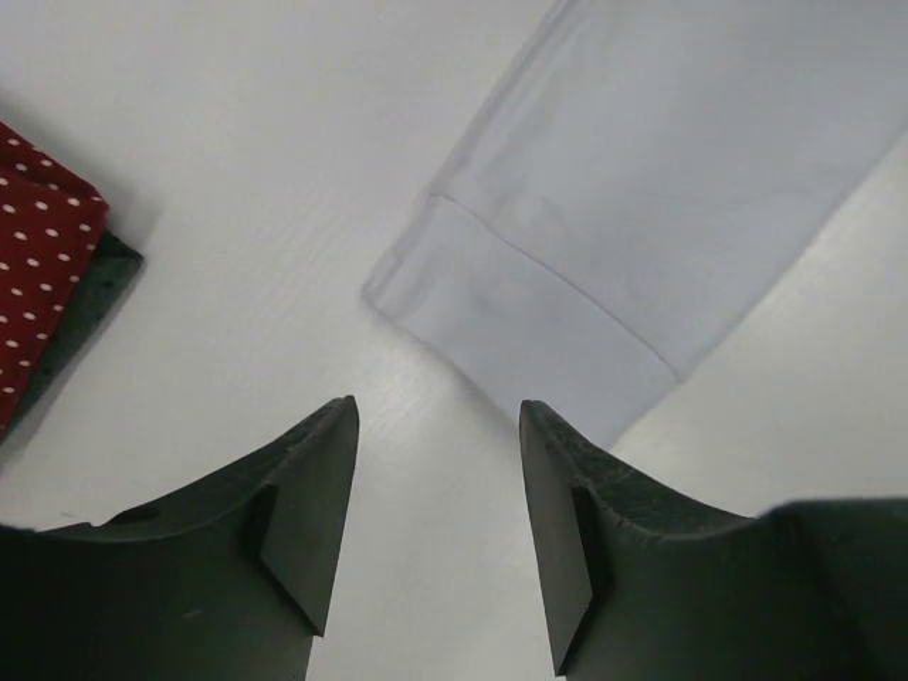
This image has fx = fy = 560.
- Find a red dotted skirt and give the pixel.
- column 36, row 264
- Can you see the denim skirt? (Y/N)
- N
